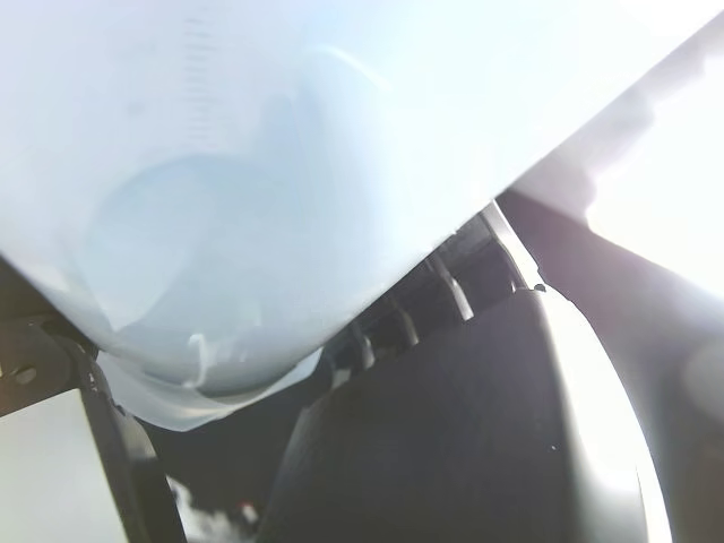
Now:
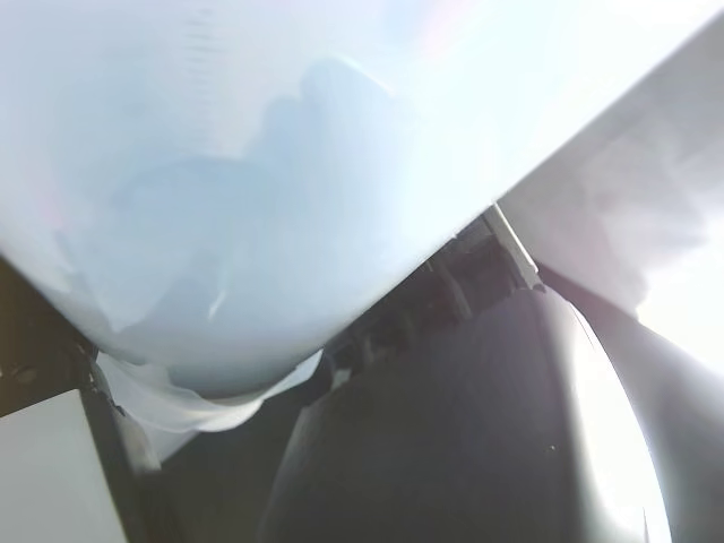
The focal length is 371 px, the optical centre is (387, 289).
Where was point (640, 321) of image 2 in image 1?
[590, 228]
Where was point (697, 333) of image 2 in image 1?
[646, 232]
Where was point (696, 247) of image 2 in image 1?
[636, 132]
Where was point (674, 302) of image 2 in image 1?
[621, 201]
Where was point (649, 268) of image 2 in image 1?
[592, 165]
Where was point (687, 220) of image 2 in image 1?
[624, 101]
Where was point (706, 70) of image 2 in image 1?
out of view
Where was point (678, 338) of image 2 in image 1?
[627, 241]
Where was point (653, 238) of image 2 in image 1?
[592, 128]
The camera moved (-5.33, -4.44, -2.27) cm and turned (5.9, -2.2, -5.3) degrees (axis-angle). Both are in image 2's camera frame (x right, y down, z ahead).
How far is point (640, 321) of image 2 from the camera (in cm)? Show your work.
Same point in image 1: (590, 228)
Lens distortion: small
Corrected for the turn = (590, 228) rotated by (-5.9, 2.2, 5.3) degrees = (610, 286)
Disparity in y = 286 - 321 = -35 px
Pixels from centre = 286 - 289 = -3 px
Depth = (focal length * move down - pixels from centre * move ahead) / disparity = (371 * (-4.44) - (-3) * (-2.27)) / (-35) = (-1647.24 - 6.81) / (-35) = -1654.05 / (-35) = 47.3 cm
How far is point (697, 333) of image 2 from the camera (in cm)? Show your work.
Same point in image 1: (646, 232)
Lens distortion: small
Corrected for the turn = (646, 232) rotated by (-5.9, 2.2, 5.3) degrees = (668, 295)
Disparity in y = 295 - 333 = -38 px
Pixels from centre = 295 - 289 = 6 px
Depth = (focal length * move down - pixels from centre * move ahead) / disparity = (371 * (-4.44) - 6 * (-2.27)) / (-38) = (-1647.24 - (-13.62)) / (-38) = -1633.62 / (-38) = 43.0 cm
